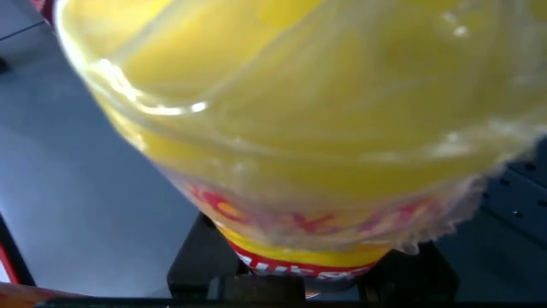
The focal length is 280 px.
the surface at (23, 228) camera range	231 millimeters
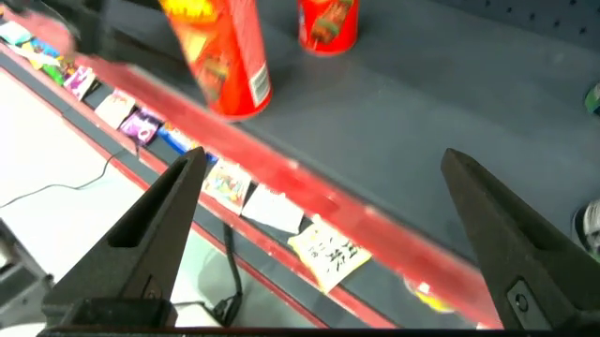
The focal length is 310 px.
the surface at (518, 157) camera range	260 millimeters
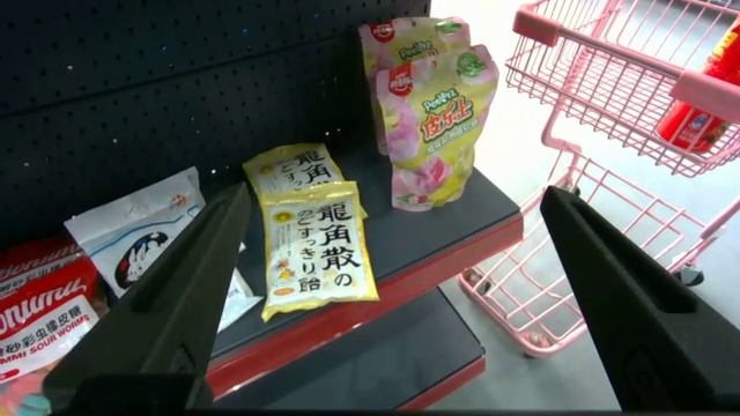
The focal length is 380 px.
the surface at (46, 267) camera range	440 millimeters
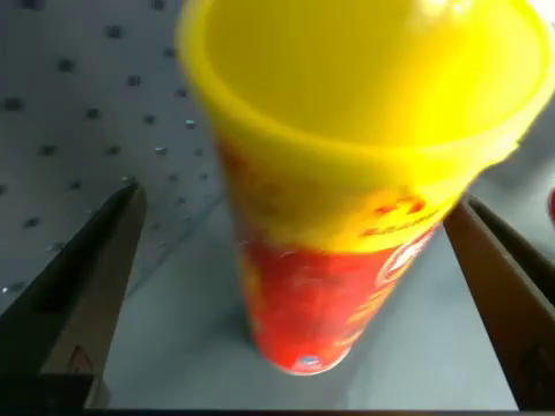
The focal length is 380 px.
the surface at (479, 277) camera range	107 millimeters
